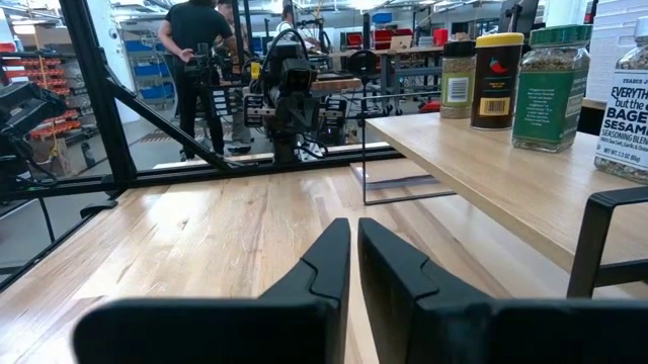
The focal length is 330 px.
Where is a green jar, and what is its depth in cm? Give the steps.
Position in the image: (554, 67)
Opposite edges: (519, 81), (585, 91)
Size in the image = sqrt((585 - 519)^2 + (91 - 81)^2) = 67 px
True size: about 5.9 cm
Depth = focal length * true size / size in the image = 330 * 5.9 / 67 = 29.1 cm
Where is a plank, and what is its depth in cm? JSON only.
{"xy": [532, 187], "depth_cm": 22.6}
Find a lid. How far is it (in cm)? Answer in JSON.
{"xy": [565, 34], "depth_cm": 27.7}
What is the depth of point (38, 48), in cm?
409.3
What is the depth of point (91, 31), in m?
0.633
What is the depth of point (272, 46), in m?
0.591
